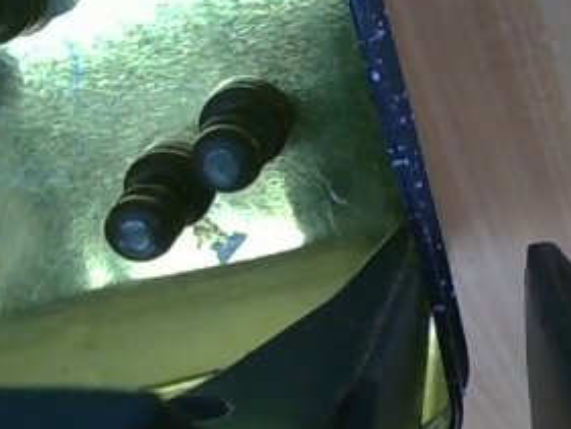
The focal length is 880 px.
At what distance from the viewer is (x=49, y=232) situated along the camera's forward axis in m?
0.19

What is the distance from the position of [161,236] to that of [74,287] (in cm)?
4.3

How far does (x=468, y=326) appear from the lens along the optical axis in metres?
0.18

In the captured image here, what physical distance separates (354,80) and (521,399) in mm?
79

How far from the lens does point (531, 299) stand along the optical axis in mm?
118

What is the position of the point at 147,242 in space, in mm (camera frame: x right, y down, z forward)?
(-22, 4, 156)

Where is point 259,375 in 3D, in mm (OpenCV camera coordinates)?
(-2, 15, 89)

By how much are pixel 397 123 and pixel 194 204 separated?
4.0 cm

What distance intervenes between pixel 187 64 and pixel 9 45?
0.03 metres

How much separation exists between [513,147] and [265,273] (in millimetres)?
56

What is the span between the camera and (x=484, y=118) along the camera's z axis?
0.17 metres

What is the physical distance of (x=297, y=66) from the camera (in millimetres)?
168

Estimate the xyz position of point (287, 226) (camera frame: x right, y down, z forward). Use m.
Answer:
(0.001, 0.002, 0.179)

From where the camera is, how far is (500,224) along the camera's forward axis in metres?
0.17

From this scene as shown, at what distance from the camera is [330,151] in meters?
0.17

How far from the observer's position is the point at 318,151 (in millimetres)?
173

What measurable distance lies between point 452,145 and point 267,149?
3.7cm

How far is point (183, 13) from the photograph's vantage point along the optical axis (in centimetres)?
16.8
